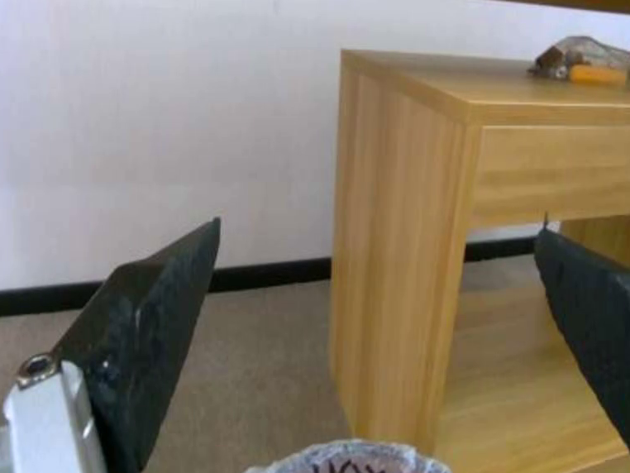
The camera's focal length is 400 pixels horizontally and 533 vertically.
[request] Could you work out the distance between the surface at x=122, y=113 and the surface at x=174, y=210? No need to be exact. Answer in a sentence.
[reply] distance from the surface at x=122, y=113 to the surface at x=174, y=210 is roughly 8 inches
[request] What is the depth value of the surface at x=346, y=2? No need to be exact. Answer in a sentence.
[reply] The surface at x=346, y=2 appears at a camera distance of 37 inches.
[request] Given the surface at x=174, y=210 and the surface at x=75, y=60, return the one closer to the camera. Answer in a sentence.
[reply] Checking the surface at x=174, y=210 against the surface at x=75, y=60, the one with less depth is the surface at x=75, y=60.
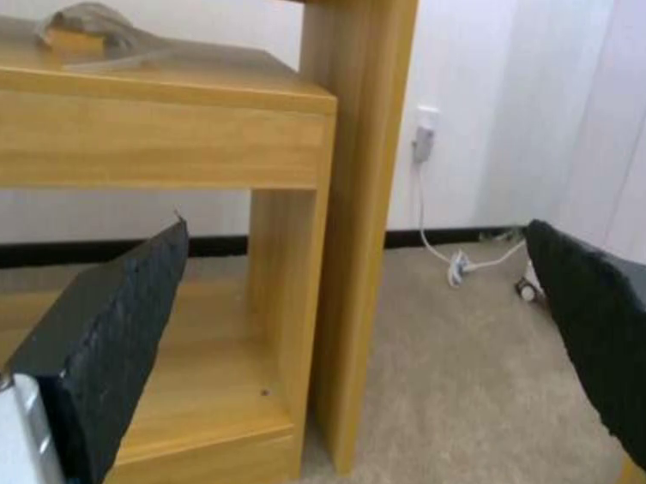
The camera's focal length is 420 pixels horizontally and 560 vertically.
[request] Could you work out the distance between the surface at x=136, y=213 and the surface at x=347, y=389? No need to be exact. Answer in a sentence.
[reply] distance from the surface at x=136, y=213 to the surface at x=347, y=389 is roughly 30 inches
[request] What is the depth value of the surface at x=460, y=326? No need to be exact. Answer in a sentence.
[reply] The surface at x=460, y=326 appears at a camera distance of 45 inches.
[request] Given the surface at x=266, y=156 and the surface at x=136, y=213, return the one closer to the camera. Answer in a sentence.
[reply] Checking the surface at x=266, y=156 against the surface at x=136, y=213, the one with less depth is the surface at x=266, y=156.
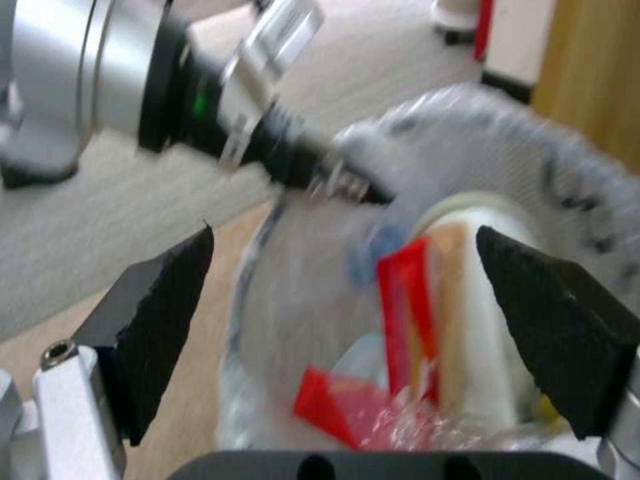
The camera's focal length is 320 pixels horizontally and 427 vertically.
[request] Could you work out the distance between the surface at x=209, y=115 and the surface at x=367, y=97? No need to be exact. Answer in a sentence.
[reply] distance from the surface at x=209, y=115 to the surface at x=367, y=97 is roughly 45 inches
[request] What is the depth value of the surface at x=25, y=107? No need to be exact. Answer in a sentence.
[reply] The surface at x=25, y=107 appears at a camera distance of 6 inches.
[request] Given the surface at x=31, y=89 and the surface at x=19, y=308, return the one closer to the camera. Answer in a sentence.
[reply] Checking the surface at x=31, y=89 against the surface at x=19, y=308, the one with less depth is the surface at x=31, y=89.
